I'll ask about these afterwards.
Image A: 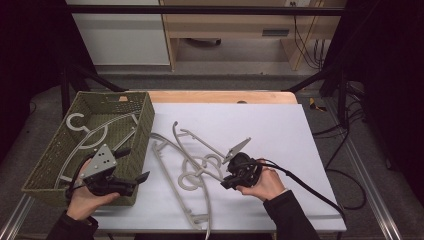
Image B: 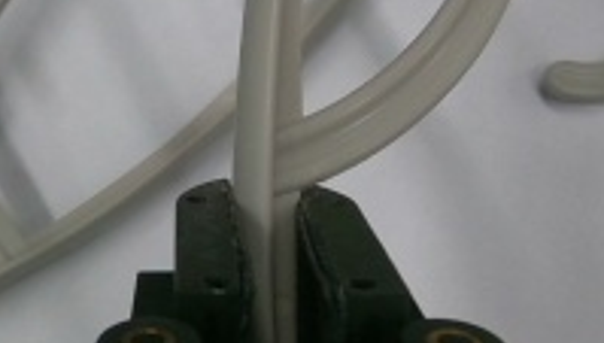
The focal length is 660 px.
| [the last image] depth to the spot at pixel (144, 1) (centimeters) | 21.5 |
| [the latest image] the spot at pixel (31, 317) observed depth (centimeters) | 18.9 |
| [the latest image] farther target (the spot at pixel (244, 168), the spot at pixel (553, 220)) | spot at pixel (553, 220) |
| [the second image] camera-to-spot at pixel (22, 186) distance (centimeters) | 20.1 |
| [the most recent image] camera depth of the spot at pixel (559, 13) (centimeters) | 21.1 |
